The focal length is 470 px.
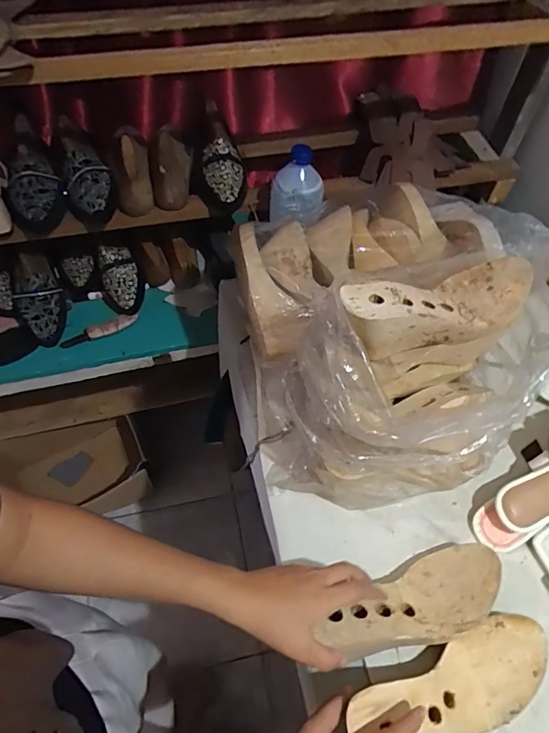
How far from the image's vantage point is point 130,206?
2.489 ft

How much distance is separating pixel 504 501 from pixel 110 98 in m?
0.896

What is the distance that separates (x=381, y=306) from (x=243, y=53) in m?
0.392

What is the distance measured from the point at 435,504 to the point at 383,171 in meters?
0.594

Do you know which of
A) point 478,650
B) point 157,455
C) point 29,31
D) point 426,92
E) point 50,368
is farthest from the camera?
point 157,455

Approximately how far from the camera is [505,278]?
53.0 centimetres

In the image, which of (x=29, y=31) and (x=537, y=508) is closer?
(x=537, y=508)

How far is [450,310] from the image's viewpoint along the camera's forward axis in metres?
0.513

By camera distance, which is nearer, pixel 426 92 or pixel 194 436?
pixel 426 92

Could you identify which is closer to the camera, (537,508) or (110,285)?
(537,508)

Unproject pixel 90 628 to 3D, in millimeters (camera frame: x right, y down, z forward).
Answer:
(-205, 292, 527)

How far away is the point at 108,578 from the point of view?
1.261 feet

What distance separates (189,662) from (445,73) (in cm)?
137.8

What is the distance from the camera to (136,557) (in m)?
0.393

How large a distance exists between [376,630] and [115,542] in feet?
0.821

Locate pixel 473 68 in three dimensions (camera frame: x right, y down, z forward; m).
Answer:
(0.403, -0.601, 0.955)

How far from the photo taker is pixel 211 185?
0.778 meters

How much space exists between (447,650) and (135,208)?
0.735 meters

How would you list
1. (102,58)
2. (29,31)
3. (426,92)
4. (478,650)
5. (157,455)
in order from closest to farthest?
(478,650), (102,58), (29,31), (426,92), (157,455)

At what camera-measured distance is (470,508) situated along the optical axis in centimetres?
58.9

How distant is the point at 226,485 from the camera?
128.3 centimetres

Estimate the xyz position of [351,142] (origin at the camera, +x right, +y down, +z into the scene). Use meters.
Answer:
(0.158, -0.458, 0.965)

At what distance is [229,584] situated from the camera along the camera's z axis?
40.7 cm
